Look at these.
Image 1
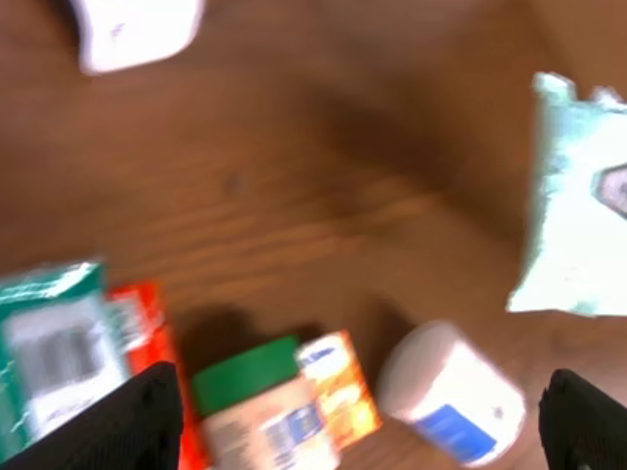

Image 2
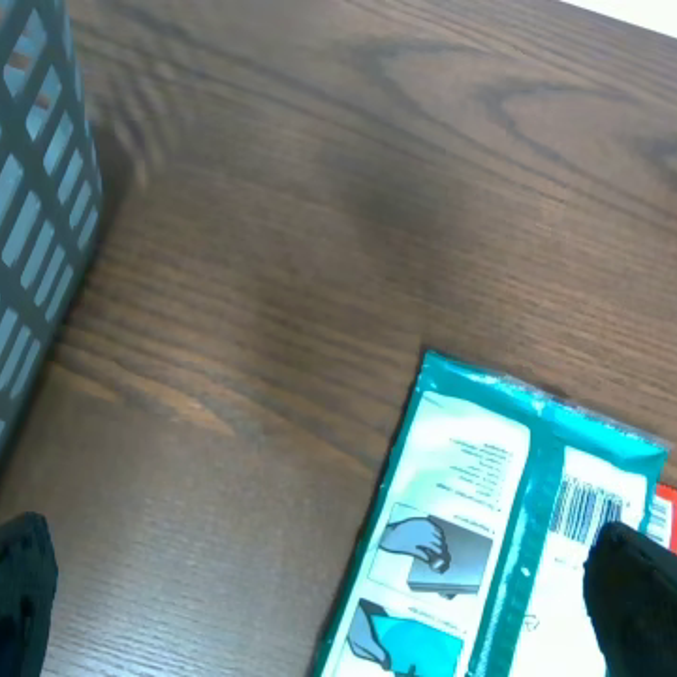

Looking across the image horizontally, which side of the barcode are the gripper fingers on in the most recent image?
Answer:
left
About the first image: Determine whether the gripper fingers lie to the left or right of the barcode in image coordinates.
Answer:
right
